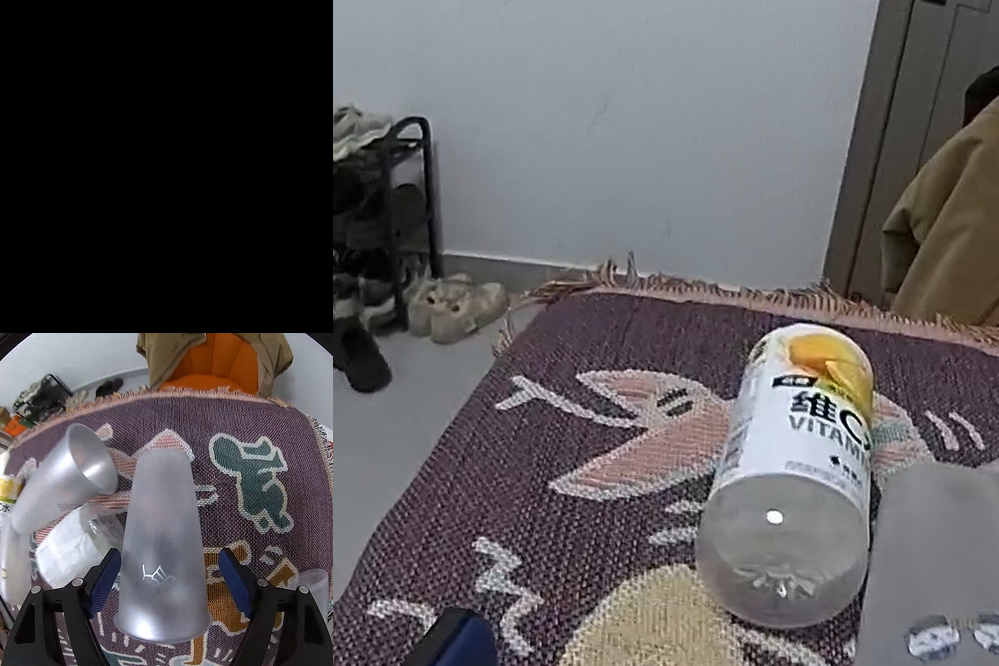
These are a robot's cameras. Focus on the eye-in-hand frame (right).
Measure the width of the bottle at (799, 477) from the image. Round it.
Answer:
2 inches
